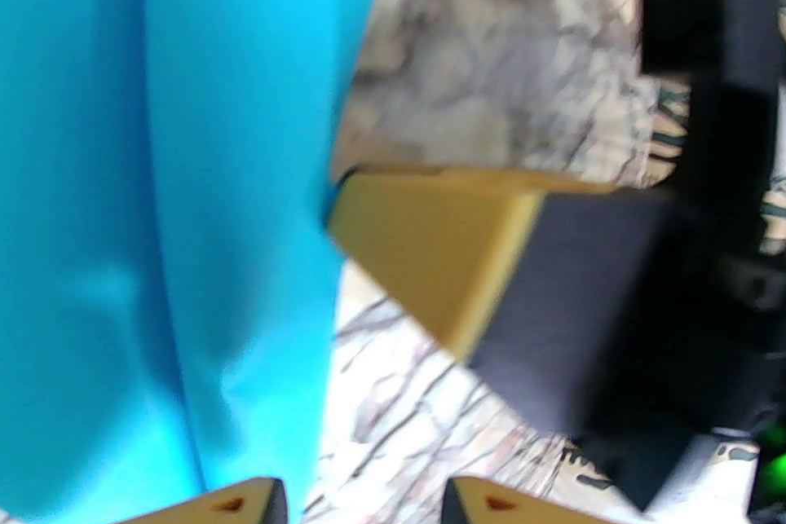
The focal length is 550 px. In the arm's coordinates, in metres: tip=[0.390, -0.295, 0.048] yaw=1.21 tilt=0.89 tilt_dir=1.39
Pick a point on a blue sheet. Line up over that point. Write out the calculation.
Blue sheet: pixel (115, 278)
Going straight down, the gripper lands at: (214, 407)
Gap right in the image ≈ -0.017 m
Gap up in the image ≈ 0.036 m
Image right, in the arm's axes = (cos(yaw), sin(yaw)) = (cos(1.21), sin(1.21)) = (0.353, 0.936)
Image up, in the arm's axes = (-sin(yaw), cos(yaw)) = (-0.936, 0.353)
Move = gap right * image right + gap up * image up = -0.017 * (0.353, 0.936) + 0.036 * (-0.936, 0.353) = (-0.040, -0.003) m
Target = tip + move = (0.390, -0.295) + (-0.040, -0.003) = (0.350, -0.298) m
Distance to move = sqrt((-0.040)^2 + (-0.003)^2) = 0.040 m
Lined up before the move (within 0.02 m)? 0.040 >= 0.02, so no
